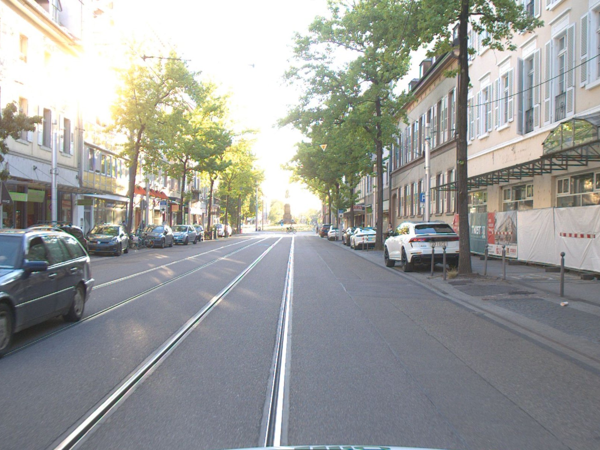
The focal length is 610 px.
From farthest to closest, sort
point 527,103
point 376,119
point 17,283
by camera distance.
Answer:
point 376,119, point 527,103, point 17,283

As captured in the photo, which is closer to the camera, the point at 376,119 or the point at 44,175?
the point at 44,175

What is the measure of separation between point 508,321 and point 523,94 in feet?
54.0

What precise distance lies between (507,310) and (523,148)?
14.6m

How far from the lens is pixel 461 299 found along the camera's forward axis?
13519 millimetres

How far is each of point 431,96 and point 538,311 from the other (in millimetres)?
32221

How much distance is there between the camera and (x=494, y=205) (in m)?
28.0

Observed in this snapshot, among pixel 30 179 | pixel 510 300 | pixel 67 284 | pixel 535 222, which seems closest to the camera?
pixel 67 284

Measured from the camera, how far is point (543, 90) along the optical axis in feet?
73.4

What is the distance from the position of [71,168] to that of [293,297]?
92.7 ft

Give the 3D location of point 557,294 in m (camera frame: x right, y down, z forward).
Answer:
(5.82, 1.49, 13.59)

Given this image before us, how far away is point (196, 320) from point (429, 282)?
8984 mm

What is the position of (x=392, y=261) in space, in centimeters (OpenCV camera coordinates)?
(363, 139, 2381)

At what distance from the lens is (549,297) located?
43.3ft

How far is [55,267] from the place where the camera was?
828 centimetres

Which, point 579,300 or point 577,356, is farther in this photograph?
point 579,300

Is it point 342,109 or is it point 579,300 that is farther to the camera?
point 342,109

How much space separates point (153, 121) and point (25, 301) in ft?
95.5

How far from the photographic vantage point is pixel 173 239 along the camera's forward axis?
42775 millimetres

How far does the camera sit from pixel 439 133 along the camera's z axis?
129 feet

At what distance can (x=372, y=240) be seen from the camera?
3865 cm

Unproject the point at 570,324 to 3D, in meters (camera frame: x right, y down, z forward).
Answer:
(4.45, 1.55, 9.87)

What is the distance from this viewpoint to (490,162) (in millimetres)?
28584
